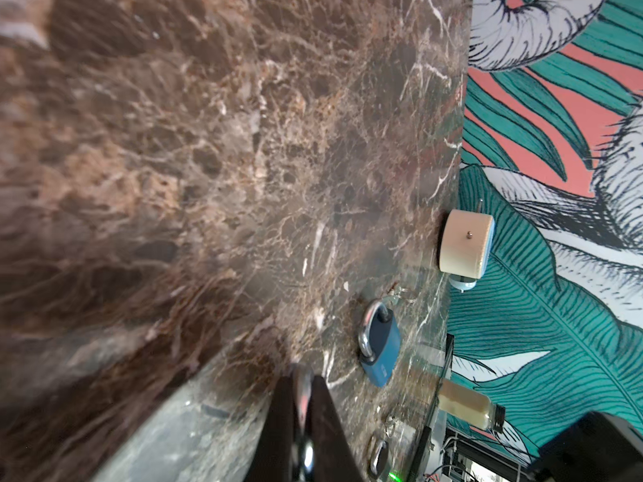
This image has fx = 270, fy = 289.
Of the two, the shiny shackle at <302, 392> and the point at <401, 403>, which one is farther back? point at <401, 403>
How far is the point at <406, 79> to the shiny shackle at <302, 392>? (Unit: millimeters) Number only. 215
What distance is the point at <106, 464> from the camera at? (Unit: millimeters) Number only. 72
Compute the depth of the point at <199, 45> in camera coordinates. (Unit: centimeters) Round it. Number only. 8
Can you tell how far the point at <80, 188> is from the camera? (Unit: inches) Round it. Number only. 2
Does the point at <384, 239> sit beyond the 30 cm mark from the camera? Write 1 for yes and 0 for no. 0
